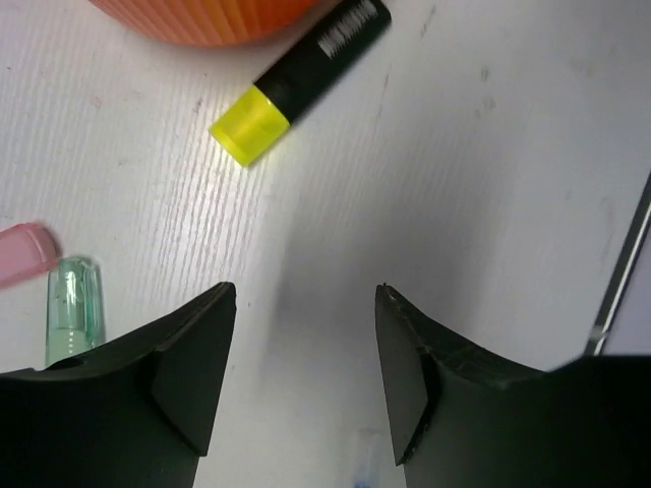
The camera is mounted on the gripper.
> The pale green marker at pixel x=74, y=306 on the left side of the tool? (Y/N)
Y
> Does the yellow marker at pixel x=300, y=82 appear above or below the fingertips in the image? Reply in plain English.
In the image, the yellow marker at pixel x=300, y=82 is above the fingertips.
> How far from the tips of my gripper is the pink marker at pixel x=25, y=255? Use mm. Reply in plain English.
Approximately 155 mm.
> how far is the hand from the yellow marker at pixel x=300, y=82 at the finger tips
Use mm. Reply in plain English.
That's about 105 mm.
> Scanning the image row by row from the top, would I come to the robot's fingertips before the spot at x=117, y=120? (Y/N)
N.
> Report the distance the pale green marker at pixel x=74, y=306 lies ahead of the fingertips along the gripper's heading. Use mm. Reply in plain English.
Around 26 mm to go.
